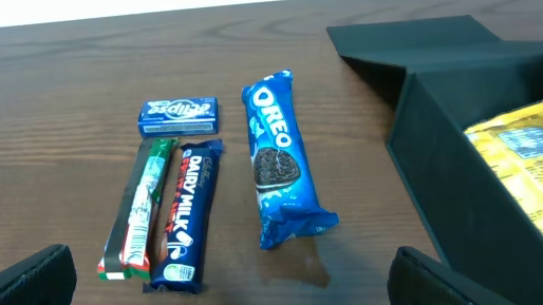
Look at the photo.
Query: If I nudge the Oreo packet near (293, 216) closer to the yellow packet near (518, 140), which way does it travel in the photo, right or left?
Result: right
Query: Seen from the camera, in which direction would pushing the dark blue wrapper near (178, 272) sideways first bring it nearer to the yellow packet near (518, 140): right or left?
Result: right
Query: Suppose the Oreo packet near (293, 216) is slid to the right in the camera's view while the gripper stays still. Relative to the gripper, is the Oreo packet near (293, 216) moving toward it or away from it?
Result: away from it
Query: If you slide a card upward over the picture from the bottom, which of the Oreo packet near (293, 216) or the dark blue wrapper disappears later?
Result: the Oreo packet
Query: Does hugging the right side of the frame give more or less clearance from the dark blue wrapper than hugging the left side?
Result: more
